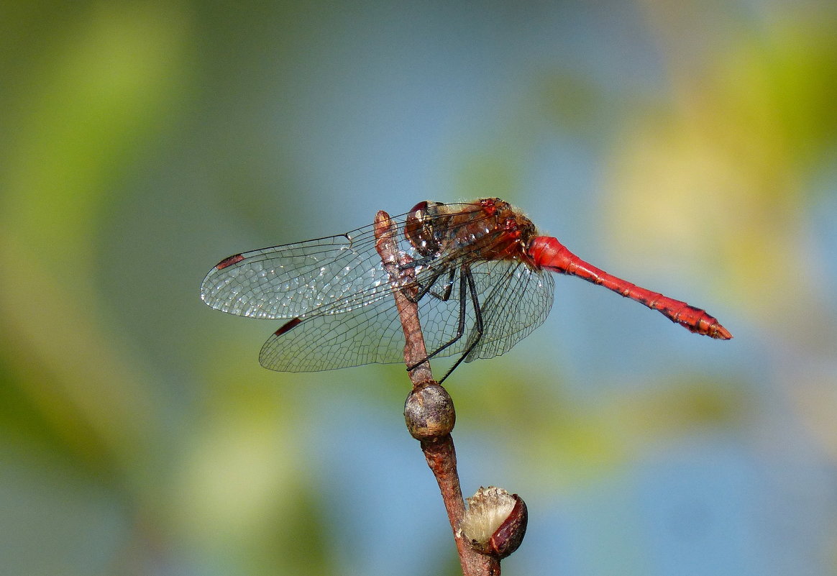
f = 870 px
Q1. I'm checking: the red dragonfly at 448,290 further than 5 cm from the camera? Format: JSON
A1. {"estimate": true}

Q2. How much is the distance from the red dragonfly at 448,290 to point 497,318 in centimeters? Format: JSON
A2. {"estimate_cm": 0.6}

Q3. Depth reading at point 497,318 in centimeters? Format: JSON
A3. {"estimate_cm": 8.8}

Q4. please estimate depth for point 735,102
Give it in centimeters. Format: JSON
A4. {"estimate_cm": 9.6}

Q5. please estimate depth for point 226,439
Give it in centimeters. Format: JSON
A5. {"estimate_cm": 8.2}

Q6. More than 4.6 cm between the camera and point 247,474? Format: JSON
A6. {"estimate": true}

